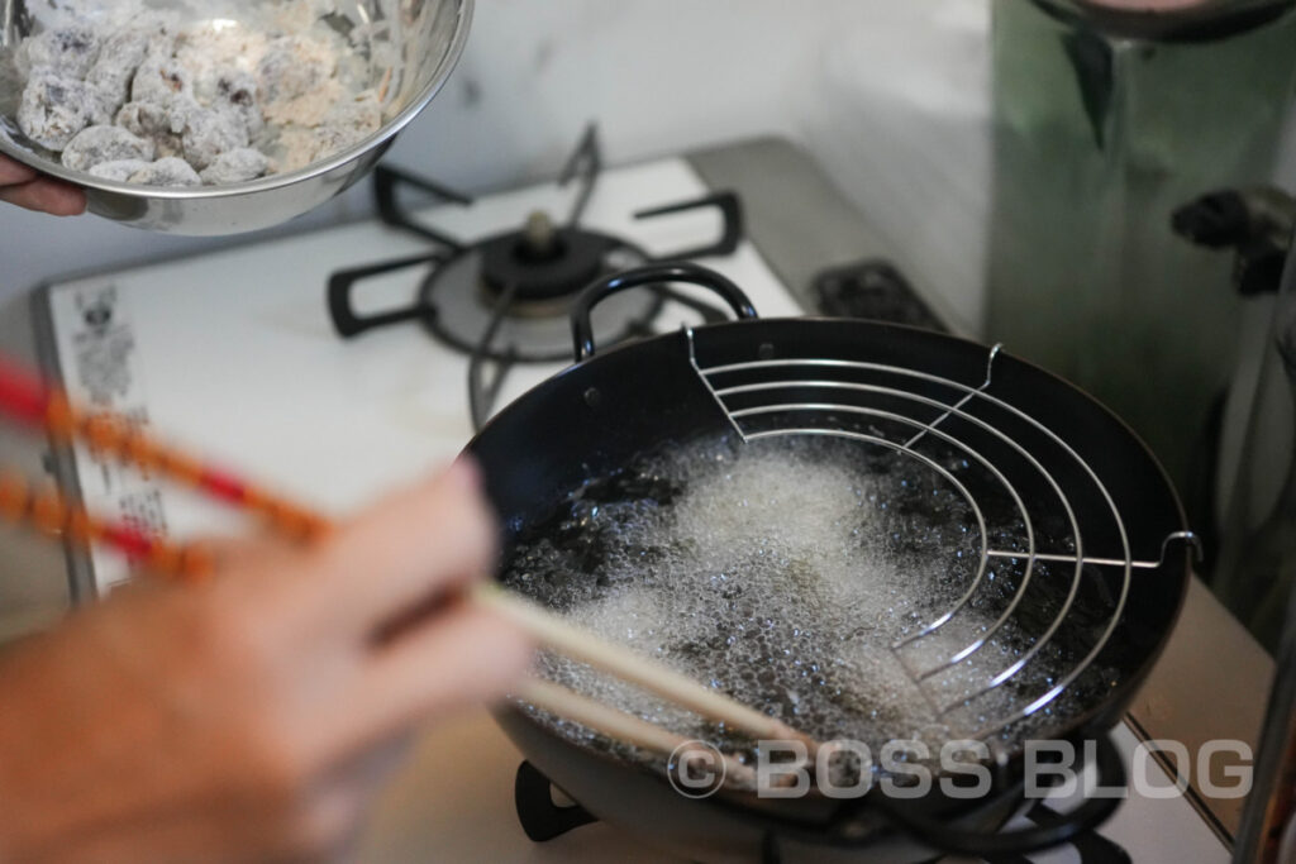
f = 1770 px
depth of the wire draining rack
approximately 78.5 cm
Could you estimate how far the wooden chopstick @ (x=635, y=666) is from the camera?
approximately 59.6 cm
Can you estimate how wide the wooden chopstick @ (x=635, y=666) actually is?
approximately 0.9 cm
